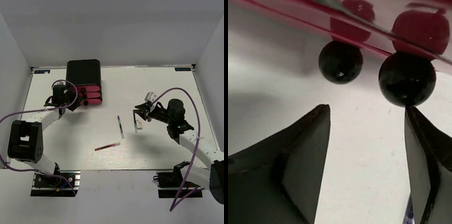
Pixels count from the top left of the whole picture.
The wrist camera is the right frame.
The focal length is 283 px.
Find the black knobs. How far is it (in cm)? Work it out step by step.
Pixel: (407, 78)
Edges: (378, 73), (434, 87)
Size in the image = sqrt((434 - 378)**2 + (87 - 73)**2) = 58 px
Physical size ~ 3.0 cm
Distance = focal length * physical size / size in the image = 283 * 3.0 / 58 = 14.6 cm
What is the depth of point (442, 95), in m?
0.35
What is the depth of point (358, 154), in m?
0.27
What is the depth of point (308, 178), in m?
0.11
